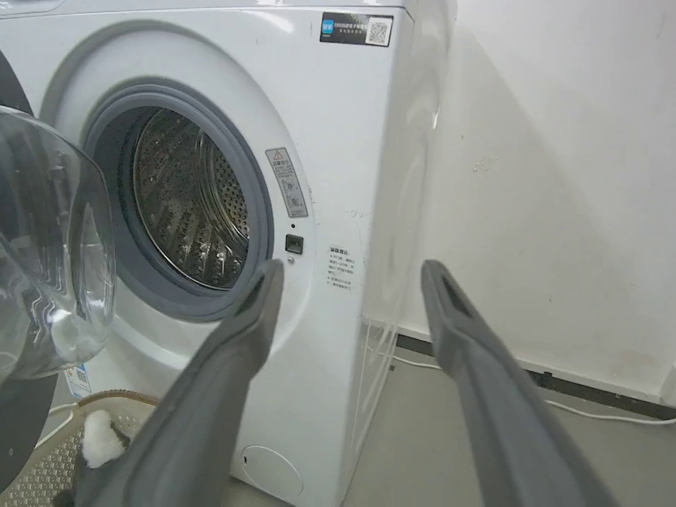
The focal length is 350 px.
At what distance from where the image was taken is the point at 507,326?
86.8cm

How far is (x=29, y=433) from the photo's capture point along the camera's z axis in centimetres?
37.7

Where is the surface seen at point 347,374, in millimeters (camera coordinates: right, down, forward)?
(12, 148, 425)

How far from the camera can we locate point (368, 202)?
344 mm

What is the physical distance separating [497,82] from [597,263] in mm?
458

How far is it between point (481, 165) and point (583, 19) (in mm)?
324

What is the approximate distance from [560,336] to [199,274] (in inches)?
32.98

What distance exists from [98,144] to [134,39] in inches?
6.46

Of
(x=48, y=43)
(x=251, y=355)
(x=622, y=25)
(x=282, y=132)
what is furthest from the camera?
(x=622, y=25)

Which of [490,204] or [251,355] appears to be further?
[490,204]

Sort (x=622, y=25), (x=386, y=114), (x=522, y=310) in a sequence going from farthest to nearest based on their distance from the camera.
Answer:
1. (x=522, y=310)
2. (x=622, y=25)
3. (x=386, y=114)

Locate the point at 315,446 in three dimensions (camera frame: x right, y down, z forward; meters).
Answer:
(-0.032, 0.274, 0.491)

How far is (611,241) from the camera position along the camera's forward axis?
73.2cm

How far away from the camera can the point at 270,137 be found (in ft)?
1.248

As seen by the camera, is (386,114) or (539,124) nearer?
(386,114)

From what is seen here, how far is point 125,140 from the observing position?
531 millimetres

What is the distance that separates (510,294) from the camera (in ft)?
2.763

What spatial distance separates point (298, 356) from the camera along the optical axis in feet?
1.457

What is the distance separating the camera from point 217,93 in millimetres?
388

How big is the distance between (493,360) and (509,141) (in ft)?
2.619

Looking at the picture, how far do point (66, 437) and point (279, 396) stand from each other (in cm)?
37.7

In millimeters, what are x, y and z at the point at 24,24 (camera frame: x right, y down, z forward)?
(-425, -311, 446)

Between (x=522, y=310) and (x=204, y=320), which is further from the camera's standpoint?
(x=522, y=310)
